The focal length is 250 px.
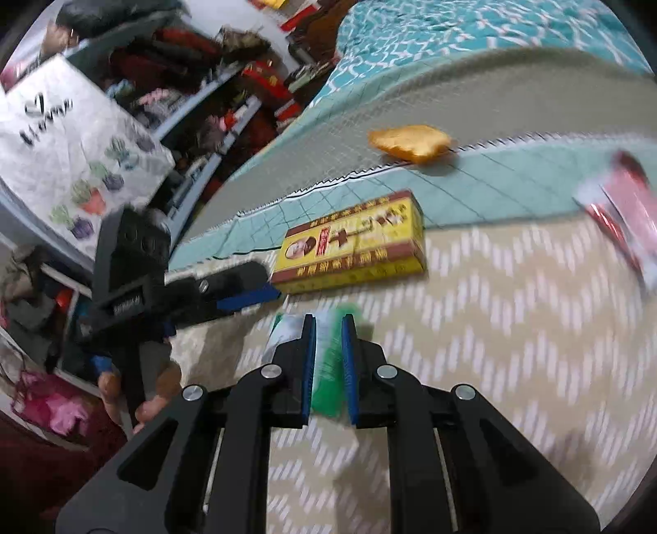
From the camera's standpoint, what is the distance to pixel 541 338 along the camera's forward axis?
0.296 feet

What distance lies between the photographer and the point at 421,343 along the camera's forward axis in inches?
5.28

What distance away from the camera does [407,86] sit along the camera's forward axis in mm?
320

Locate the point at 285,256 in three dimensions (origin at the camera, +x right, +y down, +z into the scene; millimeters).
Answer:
(-38, -7, 221)

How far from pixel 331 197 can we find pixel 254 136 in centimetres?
177.6

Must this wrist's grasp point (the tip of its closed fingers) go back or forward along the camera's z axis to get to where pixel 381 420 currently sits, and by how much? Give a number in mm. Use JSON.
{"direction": "back", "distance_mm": 65}

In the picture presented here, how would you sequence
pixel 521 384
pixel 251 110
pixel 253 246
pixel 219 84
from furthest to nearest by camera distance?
pixel 251 110, pixel 219 84, pixel 253 246, pixel 521 384

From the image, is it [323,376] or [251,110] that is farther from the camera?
[251,110]

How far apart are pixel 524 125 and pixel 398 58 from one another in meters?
0.603

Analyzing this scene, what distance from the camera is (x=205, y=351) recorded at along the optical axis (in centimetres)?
28.1

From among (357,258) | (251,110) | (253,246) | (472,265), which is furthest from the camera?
(251,110)

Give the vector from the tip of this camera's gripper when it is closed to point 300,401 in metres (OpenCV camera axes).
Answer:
(-0.010, 0.005, -0.059)

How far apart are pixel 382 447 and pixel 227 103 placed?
209.4cm

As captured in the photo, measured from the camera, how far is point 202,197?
4.039 ft

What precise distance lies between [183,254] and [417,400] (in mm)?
659

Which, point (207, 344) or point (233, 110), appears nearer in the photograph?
point (207, 344)

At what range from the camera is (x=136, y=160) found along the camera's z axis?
0.850 m

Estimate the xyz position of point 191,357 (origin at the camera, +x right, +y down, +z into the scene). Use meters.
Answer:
(-0.188, 0.128, 0.298)

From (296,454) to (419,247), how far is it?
164 millimetres

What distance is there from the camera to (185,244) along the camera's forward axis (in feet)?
2.064

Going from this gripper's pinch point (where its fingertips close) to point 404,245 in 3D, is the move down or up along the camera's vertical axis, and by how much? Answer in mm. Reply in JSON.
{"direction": "up", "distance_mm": 48}

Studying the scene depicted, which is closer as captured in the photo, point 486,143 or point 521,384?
point 521,384

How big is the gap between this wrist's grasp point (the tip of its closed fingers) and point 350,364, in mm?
46

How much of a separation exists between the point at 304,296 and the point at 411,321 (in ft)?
0.329

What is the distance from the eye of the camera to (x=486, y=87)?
21.4cm

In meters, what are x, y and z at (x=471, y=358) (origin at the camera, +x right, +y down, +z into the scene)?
(0.075, 0.049, 0.111)

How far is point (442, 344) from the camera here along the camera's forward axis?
126mm
